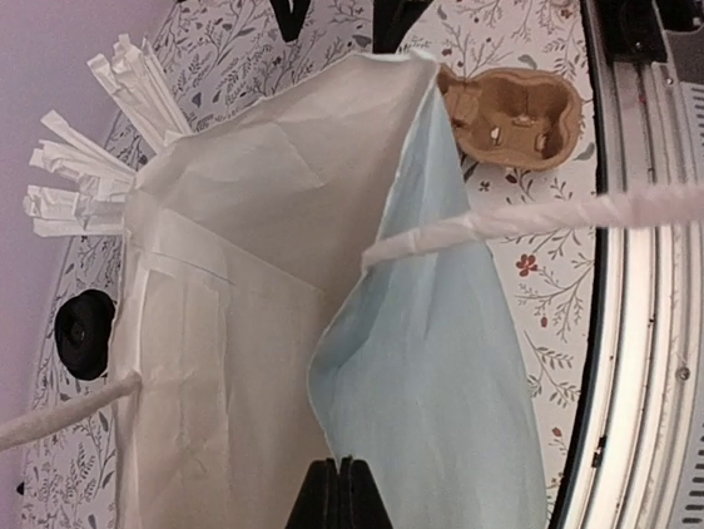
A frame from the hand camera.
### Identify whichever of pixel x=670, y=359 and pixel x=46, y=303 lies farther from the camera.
Pixel x=46, y=303 is the farther one.

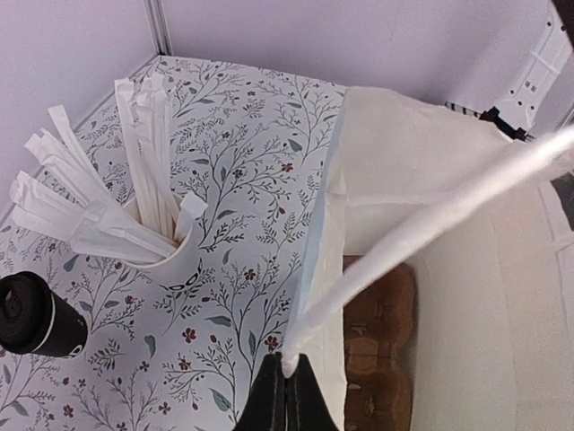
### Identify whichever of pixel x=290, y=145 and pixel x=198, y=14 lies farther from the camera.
Pixel x=198, y=14 is the farther one.

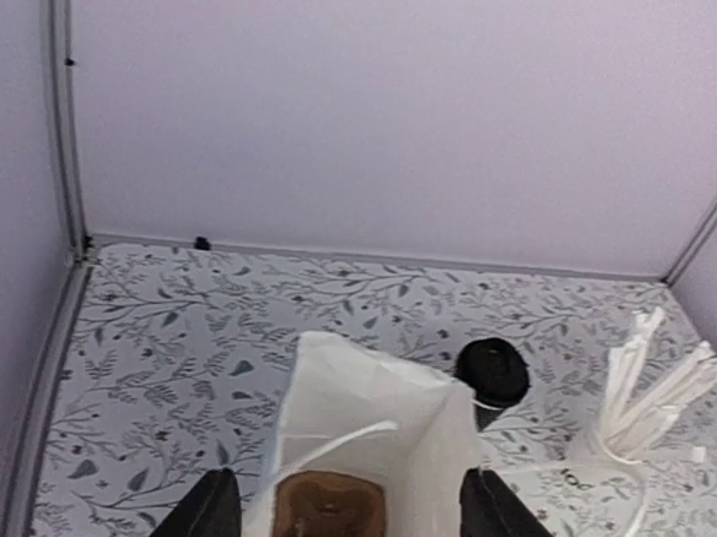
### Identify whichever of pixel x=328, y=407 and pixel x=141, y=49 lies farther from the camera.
Pixel x=141, y=49 is the farther one.

